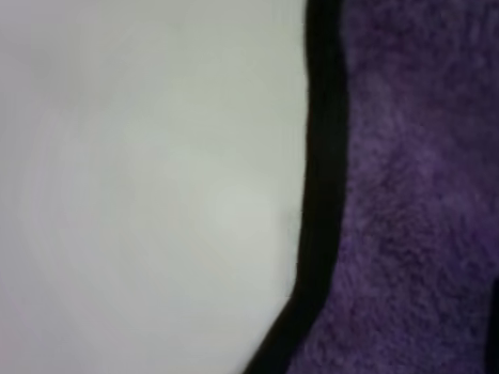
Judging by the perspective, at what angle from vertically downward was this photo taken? Approximately 29°.
